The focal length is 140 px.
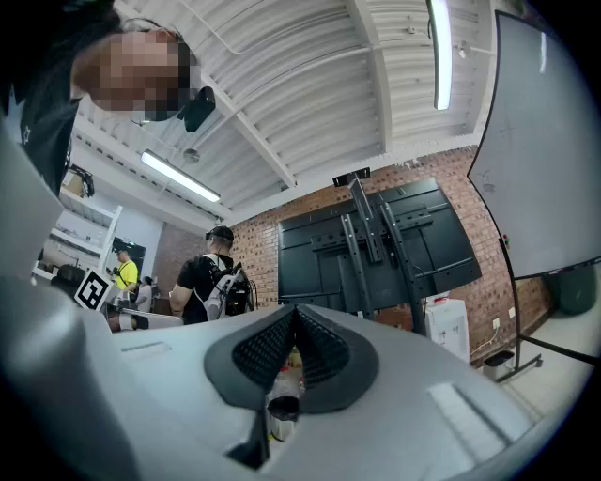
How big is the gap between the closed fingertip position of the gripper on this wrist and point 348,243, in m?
0.606

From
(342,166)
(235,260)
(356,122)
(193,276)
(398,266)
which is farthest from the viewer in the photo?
(235,260)

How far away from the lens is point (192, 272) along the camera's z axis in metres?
0.776

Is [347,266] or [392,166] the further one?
[392,166]

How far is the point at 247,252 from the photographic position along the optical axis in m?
2.135

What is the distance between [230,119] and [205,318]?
171.3 centimetres

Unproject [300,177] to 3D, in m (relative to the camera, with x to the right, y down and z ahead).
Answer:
(0.008, -0.969, 2.197)

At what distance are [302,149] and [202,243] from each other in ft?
9.440

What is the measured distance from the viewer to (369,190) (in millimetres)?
1544

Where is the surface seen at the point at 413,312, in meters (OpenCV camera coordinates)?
(0.464, 0.307, 0.444)

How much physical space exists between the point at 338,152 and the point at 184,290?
2.288 meters

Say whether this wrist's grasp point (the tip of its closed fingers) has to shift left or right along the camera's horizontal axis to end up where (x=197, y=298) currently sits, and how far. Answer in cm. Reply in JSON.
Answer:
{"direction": "left", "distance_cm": 63.9}

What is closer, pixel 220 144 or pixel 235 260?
pixel 220 144

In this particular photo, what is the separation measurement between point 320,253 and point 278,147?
1591 millimetres

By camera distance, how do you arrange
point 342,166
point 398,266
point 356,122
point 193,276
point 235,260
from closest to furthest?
point 398,266 < point 193,276 < point 356,122 < point 342,166 < point 235,260

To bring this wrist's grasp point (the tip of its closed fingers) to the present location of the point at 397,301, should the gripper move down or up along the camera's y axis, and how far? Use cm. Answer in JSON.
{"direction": "down", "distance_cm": 24.2}

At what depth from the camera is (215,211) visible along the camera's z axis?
2.550 meters

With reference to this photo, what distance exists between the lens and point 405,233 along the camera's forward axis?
65.4 cm

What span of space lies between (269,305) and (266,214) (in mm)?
1348

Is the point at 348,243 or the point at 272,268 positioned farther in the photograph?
the point at 272,268

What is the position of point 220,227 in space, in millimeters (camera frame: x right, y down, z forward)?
(-659, -75, 1088)

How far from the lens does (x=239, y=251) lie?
7.308ft

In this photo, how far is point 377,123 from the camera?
1.380 meters

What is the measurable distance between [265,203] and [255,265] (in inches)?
40.95

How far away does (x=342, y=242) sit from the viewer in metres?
0.711

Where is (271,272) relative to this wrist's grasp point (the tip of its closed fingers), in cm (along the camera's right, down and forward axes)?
(-35.3, 41.7, 168.9)

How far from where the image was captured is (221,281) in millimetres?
813
